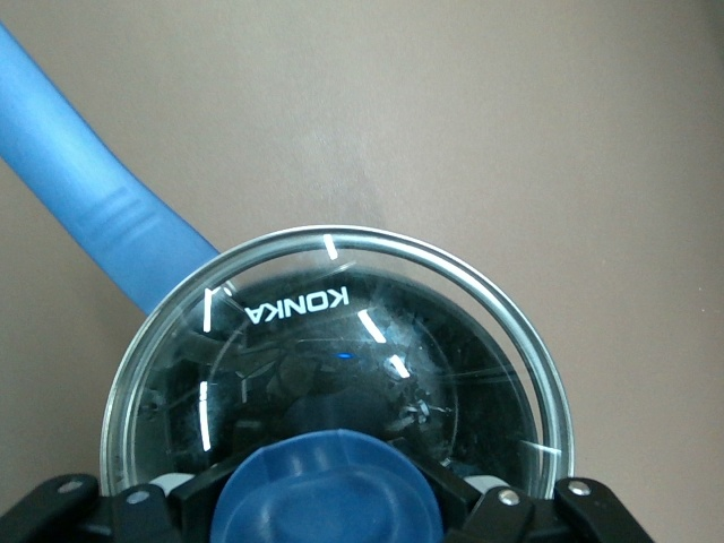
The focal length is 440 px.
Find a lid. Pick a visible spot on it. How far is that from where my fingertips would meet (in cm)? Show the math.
Where the fingertips would meet: pixel (338, 442), depth: about 16.4 cm
Lid: pixel (315, 328), depth: about 17.1 cm
Forward = object depth - fingertip depth = 17.1 - 16.4 = 0.7 cm
Right of the fingertips: about -0.9 cm
Down from the fingertips: about -4.2 cm
Distance = sqrt(forward^2 + right^2 + down^2) = sqrt(0.7^2 + (-0.9)^2 + (-4.2)^2) = 4.4 cm
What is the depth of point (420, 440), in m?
0.170
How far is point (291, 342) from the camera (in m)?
0.170
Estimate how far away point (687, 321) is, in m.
0.280
